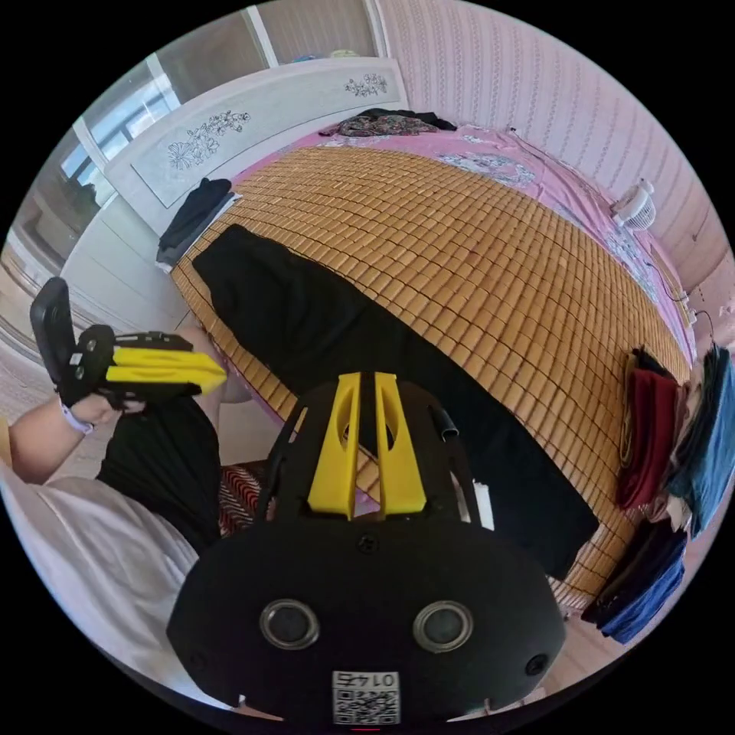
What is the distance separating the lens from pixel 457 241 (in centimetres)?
40.5

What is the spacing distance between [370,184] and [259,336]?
56.5 centimetres

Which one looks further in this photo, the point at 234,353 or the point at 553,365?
the point at 234,353

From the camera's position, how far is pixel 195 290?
1.520ft

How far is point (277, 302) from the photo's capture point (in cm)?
38.6

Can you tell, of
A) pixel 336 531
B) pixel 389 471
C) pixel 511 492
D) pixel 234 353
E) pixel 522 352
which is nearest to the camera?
pixel 336 531

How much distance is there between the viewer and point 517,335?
32.1 cm

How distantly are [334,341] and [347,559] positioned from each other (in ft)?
1.090

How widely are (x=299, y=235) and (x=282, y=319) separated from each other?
0.254 m

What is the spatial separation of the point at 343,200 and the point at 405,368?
1.704 ft

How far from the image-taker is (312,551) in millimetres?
42

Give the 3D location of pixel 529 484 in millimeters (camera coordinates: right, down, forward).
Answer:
(244, 168, 247)

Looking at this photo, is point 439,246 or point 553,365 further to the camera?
point 439,246

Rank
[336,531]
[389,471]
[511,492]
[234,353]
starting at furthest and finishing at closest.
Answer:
[234,353] > [511,492] > [389,471] > [336,531]

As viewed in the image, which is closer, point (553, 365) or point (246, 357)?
point (553, 365)

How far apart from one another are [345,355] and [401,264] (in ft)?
0.724

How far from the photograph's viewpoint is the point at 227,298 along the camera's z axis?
1.336 feet

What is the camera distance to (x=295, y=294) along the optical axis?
15.19 inches

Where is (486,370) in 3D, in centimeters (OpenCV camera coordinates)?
(18.5, -0.5, 31.2)

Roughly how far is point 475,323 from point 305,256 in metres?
0.383

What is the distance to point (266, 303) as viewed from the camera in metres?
0.389

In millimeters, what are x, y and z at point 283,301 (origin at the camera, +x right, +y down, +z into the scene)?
(-169, -142, 385)

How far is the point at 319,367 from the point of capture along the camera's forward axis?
0.342 m
